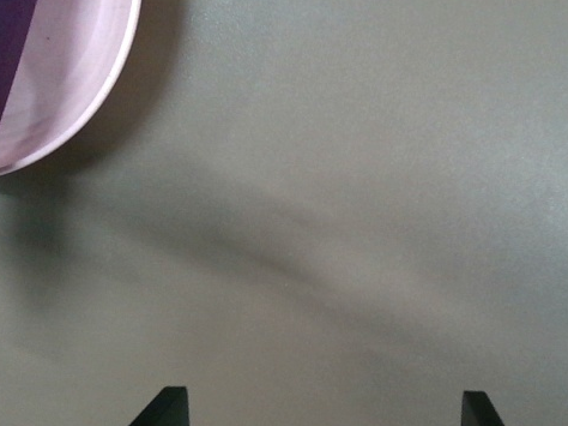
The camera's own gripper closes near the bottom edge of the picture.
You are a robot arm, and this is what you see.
How far does the arm still need to advance before the fingertips are even with the round matte pale pink plate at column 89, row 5 in millimetres? No need to be exact. Write numbers in words. fifty-three millimetres
The round matte pale pink plate - up or down from the tool axis in the wrist image? up
left/right distance from the fingertips to the round matte pale pink plate
Report lengths in millimetres. No need to be exact. Write numbers in words. one hundred seven millimetres left
